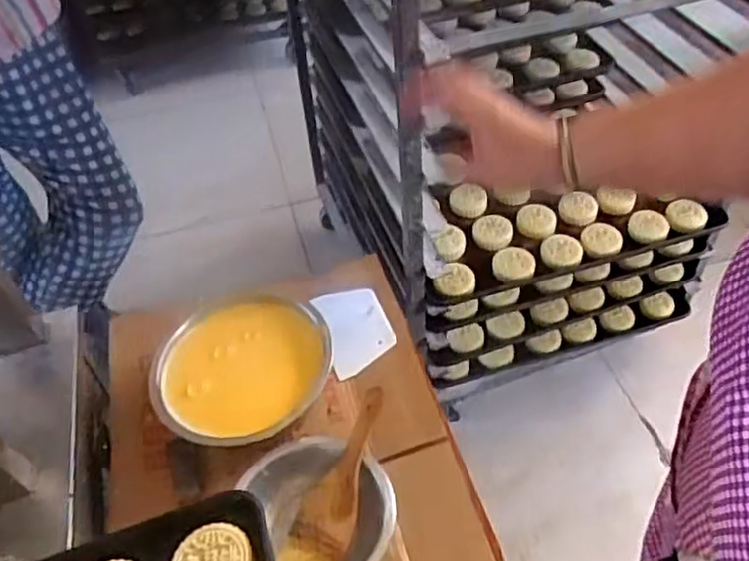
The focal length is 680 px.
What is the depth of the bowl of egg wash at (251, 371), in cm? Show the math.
Edge pixels: (150, 371), (330, 371)
True size ~ 23.9 cm
Size in pixels = 330 - 150 = 180 px
Depth = focal length * true size / size in pixels = 680 * 23.9 / 180 = 90.3 cm
